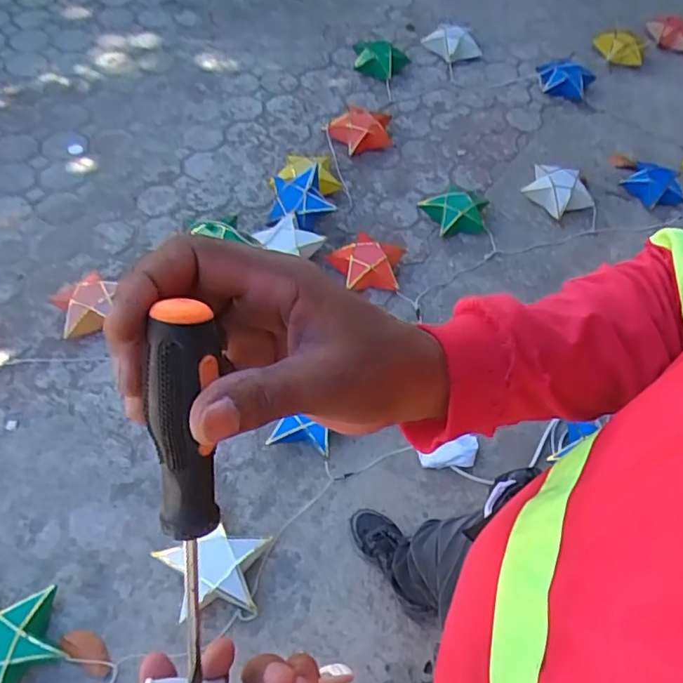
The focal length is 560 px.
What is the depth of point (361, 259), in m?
1.778
